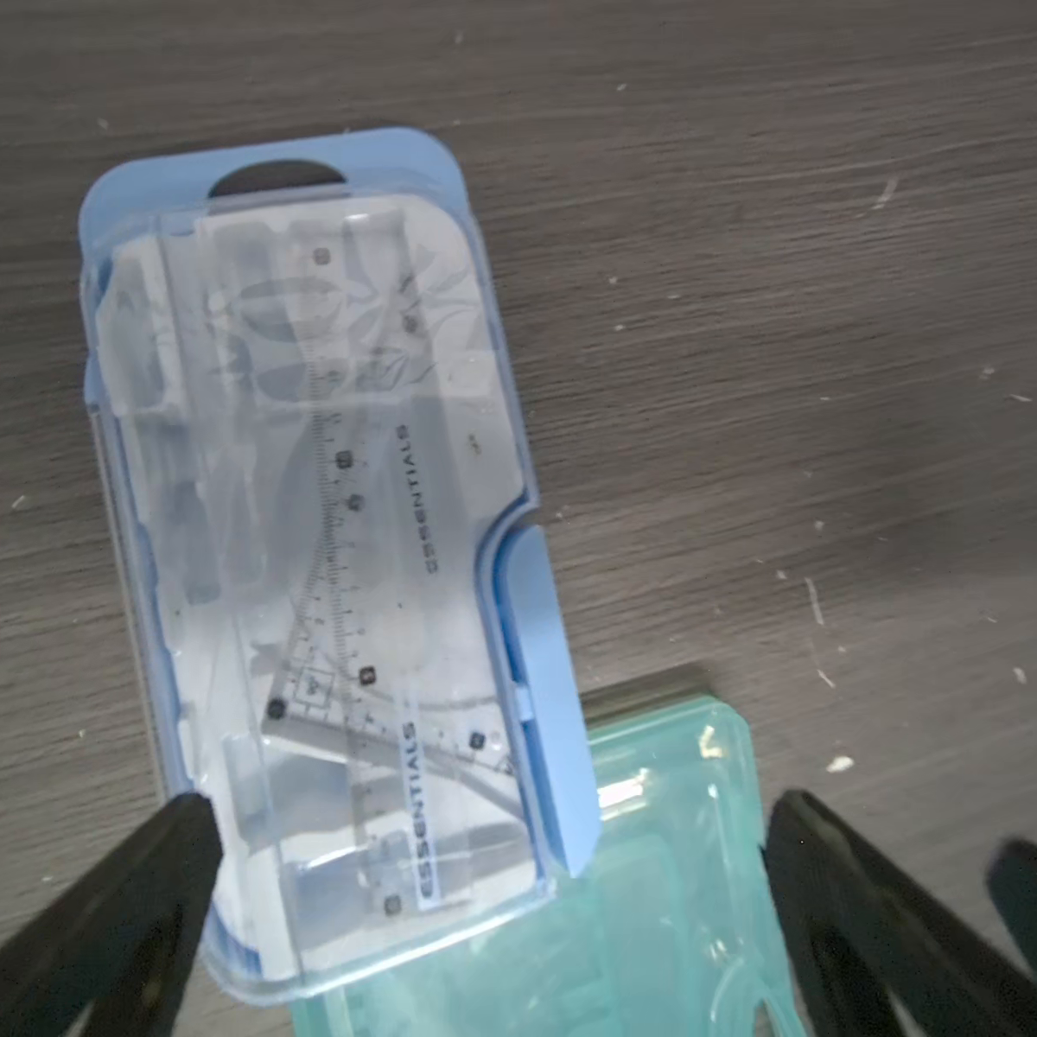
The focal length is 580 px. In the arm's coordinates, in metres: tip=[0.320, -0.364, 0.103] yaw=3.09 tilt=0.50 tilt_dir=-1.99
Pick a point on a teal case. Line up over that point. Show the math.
Teal case: at (667, 852)
Where the gripper would land: (436, 721)
Error right in the picture ≈ 0.082 m
Error up in the picture ≈ -0.060 m
Picture right, in the arm's axes = (cos(yaw), sin(yaw)) = (cos(3.09), sin(3.09)) = (-0.999, 0.052)
Picture up, in the arm's axes = (-sin(yaw), cos(yaw)) = (-0.052, -0.999)
Move = error right × picture right + error up × picture up = 0.082 × (-0.999, 0.052) + (-0.060) × (-0.052, -0.999) = (-0.079, 0.064) m
New position = tip + move = (0.320, -0.364) + (-0.079, 0.064) = (0.241, -0.300) m
Length of the move = √((-0.079)² + 0.064²) = 0.102 m
Lined up to begin with (within 0.02 m)? 0.102 ≥ 0.02, so no
